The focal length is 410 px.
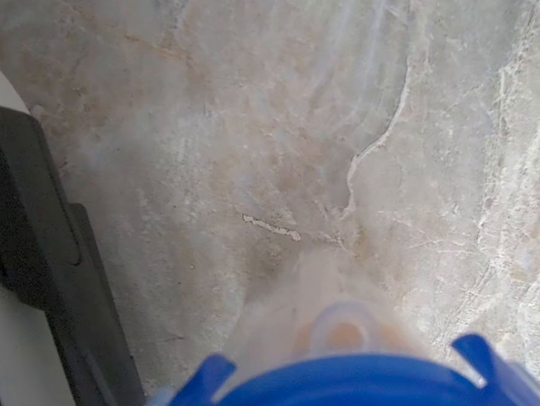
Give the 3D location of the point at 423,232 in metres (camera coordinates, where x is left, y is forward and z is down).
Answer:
(-0.075, 0.189, 0.014)

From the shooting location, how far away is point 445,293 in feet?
0.62

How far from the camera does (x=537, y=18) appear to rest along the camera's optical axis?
0.591ft

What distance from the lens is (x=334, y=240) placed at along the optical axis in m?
0.19

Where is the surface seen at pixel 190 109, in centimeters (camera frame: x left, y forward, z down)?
(3.2, 19.2, -3.7)

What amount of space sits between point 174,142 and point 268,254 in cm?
6.2

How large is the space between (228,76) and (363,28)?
0.206ft

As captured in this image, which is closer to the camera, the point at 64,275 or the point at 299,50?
the point at 64,275

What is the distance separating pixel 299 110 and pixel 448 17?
0.08 meters

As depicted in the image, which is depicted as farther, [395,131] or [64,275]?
[395,131]

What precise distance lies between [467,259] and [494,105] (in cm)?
7.1

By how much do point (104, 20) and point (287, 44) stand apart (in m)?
0.07

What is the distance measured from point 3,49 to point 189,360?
5.64 inches

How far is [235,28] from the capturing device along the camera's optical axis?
18.9 centimetres

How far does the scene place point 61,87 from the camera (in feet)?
0.64

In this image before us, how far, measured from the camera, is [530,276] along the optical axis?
0.613 ft

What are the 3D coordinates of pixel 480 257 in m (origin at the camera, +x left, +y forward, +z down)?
(-0.106, 0.188, 0.026)

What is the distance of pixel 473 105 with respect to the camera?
18.4cm

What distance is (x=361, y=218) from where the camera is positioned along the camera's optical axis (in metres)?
0.19

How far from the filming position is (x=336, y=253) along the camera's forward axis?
0.19 meters
